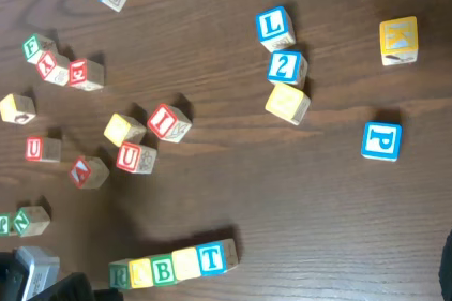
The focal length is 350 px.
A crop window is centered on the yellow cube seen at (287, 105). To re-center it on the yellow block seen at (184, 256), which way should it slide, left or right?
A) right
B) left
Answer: B)
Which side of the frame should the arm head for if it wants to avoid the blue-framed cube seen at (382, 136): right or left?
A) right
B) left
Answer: B)
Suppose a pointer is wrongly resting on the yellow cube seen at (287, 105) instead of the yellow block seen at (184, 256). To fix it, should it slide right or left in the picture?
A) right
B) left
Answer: B)
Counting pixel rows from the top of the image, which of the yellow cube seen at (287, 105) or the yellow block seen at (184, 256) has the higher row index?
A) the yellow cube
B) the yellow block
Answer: B)
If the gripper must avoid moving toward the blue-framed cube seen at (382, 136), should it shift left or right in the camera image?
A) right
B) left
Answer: B)
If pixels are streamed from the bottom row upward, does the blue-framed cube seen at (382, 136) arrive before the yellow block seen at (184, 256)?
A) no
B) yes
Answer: A)
